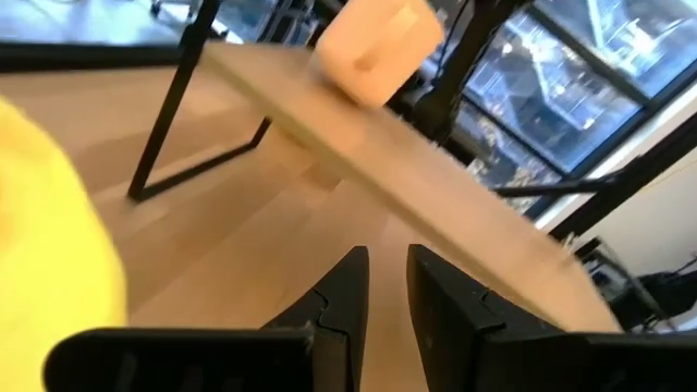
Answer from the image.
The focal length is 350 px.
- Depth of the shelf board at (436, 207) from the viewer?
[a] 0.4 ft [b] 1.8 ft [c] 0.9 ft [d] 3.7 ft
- [c] 0.9 ft
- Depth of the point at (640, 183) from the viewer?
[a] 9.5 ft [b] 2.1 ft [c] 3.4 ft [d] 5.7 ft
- [b] 2.1 ft
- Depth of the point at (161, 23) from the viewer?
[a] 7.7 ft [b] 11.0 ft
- [a] 7.7 ft
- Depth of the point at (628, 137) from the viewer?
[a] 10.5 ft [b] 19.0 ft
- [a] 10.5 ft
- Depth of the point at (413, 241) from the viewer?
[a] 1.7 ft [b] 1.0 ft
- [a] 1.7 ft
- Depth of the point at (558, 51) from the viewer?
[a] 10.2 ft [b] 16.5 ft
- [a] 10.2 ft
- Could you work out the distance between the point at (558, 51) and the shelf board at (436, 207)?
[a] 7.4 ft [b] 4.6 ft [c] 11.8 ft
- [c] 11.8 ft
